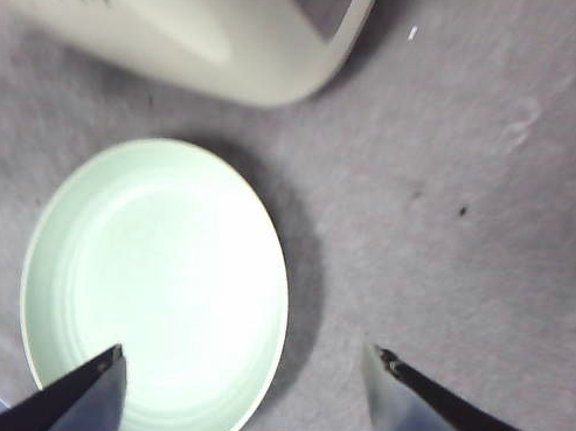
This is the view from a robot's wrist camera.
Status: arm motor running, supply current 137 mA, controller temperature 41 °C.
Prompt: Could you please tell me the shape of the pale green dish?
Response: Round

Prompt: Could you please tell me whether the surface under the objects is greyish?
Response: Yes, the surface is greyish.

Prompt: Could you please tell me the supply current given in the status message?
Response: 137 mA

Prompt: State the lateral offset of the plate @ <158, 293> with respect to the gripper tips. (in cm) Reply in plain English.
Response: With respect to the gripper tips, the lateral displacement of the plate @ <158, 293> is 5.8 centimeters left.

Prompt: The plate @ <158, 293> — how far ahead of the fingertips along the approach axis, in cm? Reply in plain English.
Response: Projected onto the approach axis, the distance from the fingertips to the plate @ <158, 293> comes to 20.0 centimeters.

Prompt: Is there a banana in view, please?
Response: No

